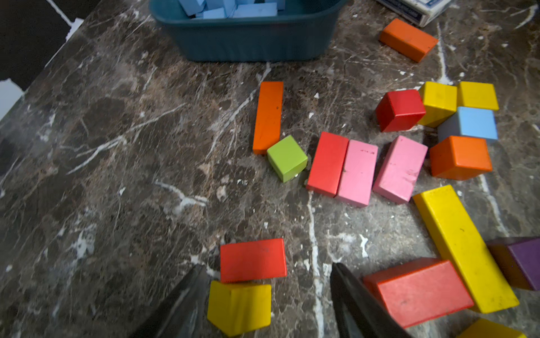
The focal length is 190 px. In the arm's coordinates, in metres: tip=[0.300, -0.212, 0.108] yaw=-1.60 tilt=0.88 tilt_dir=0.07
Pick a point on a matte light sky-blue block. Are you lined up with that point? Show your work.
Matte light sky-blue block: pixel (471, 122)
Spot straight below the gripper: (276, 261)
Gap right in the picture ~ 0.187 m
Gap up in the picture ~ 0.111 m
Picture right, in the arm's axes = (cos(yaw), sin(yaw)) = (cos(-1.60), sin(-1.60)) = (-0.029, -1.000)
Picture up, in the arm's axes = (-sin(yaw), cos(yaw)) = (1.000, -0.029)
Move = gap right * picture right + gap up * picture up = 0.187 * (-0.029, -1.000) + 0.111 * (1.000, -0.029) = (0.106, -0.190) m
New position = tip + move = (0.300, -0.212) + (0.106, -0.190) = (0.406, -0.402) m
Length of the move = sqrt(0.106**2 + (-0.190)**2) = 0.218 m
Lined up (within 0.02 m)? 0.218 >= 0.02, so no
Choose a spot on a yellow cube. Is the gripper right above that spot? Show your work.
Yellow cube: pixel (239, 303)
Spot straight below the gripper: (276, 261)
Gap right in the picture ~ -0.030 m
Gap up in the picture ~ -0.028 m
Picture right, in the arm's axes = (cos(yaw), sin(yaw)) = (cos(-1.60), sin(-1.60)) = (-0.029, -1.000)
Picture up, in the arm's axes = (-sin(yaw), cos(yaw)) = (1.000, -0.029)
Move = gap right * picture right + gap up * picture up = -0.030 * (-0.029, -1.000) + (-0.028) * (1.000, -0.029) = (-0.027, 0.031) m
New position = tip + move = (0.300, -0.212) + (-0.027, 0.031) = (0.273, -0.181) m
Length of the move = sqrt((-0.027)**2 + 0.031**2) = 0.041 m
Lined up (within 0.02 m)? 0.041 >= 0.02, so no
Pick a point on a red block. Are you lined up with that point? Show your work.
Red block: pixel (400, 109)
Spot straight below the gripper: (276, 261)
Gap right in the picture ~ 0.129 m
Gap up in the picture ~ 0.130 m
Picture right, in the arm's axes = (cos(yaw), sin(yaw)) = (cos(-1.60), sin(-1.60)) = (-0.029, -1.000)
Picture up, in the arm's axes = (-sin(yaw), cos(yaw)) = (1.000, -0.029)
Move = gap right * picture right + gap up * picture up = 0.129 * (-0.029, -1.000) + 0.130 * (1.000, -0.029) = (0.126, -0.133) m
New position = tip + move = (0.300, -0.212) + (0.126, -0.133) = (0.426, -0.345) m
Length of the move = sqrt(0.126**2 + (-0.133)**2) = 0.183 m
Lined up (within 0.02 m)? 0.183 >= 0.02, so no
